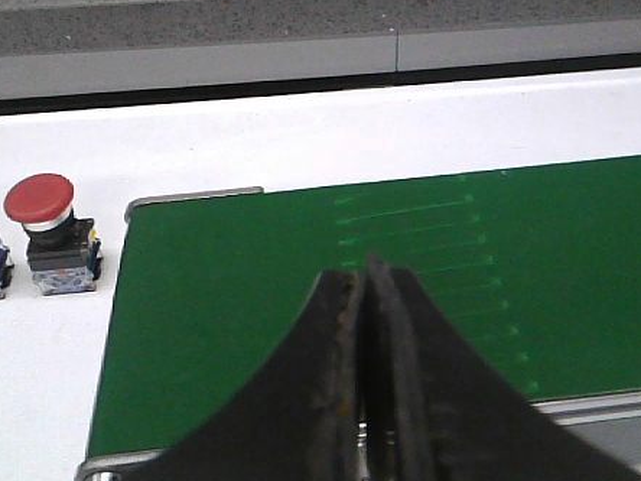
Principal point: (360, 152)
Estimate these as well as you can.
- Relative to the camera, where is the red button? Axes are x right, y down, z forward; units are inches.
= (-7.3, 1.0, 16.3)
